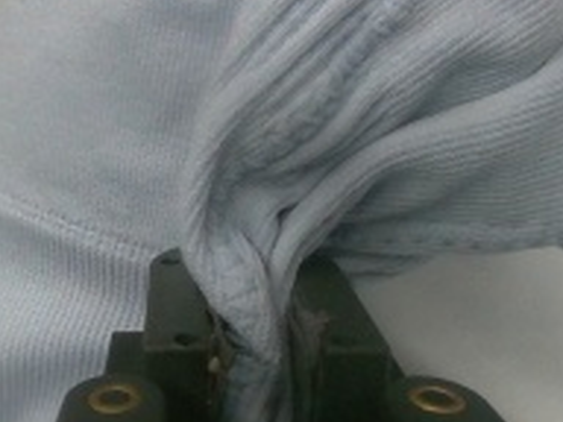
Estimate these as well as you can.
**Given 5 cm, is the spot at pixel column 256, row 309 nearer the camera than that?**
nope

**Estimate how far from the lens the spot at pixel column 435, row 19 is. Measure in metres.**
0.088 m

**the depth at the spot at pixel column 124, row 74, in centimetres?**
9.5 cm

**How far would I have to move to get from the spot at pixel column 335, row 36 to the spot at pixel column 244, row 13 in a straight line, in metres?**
0.013 m

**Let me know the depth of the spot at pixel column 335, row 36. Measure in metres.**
0.088 m

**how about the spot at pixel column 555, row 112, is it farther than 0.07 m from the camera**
yep

